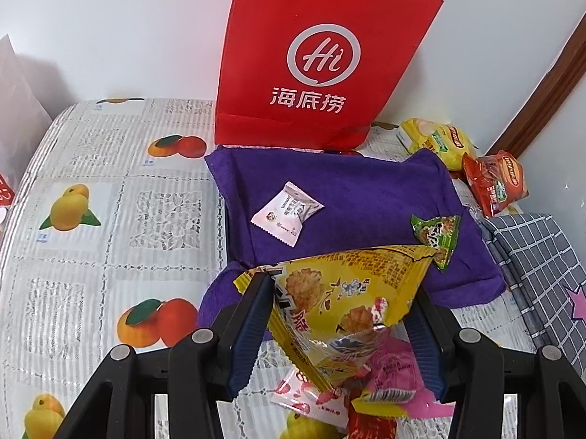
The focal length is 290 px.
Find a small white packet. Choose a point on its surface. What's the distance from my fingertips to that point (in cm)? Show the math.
Where the fingertips would meet: at (334, 281), depth ≈ 13.1 cm
Small white packet: at (287, 213), depth ≈ 31.7 cm
Forward = object depth - fingertip depth = 31.7 - 13.1 = 18.6 cm
Right of the fingertips ≈ -5.2 cm
Down from the fingertips ≈ -2.6 cm
Straight-line distance = √(forward² + right² + down²) = √(18.6² + (-5.2)² + (-2.6)²) = 19.5 cm
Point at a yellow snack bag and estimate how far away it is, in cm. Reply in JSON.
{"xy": [345, 303], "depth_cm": 9.7}
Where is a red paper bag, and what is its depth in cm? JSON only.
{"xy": [321, 65], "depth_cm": 31.4}
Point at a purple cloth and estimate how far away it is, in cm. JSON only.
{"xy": [355, 203], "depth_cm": 38.6}
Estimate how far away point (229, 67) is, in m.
0.29
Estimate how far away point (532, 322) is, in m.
0.34
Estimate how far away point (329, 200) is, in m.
0.37
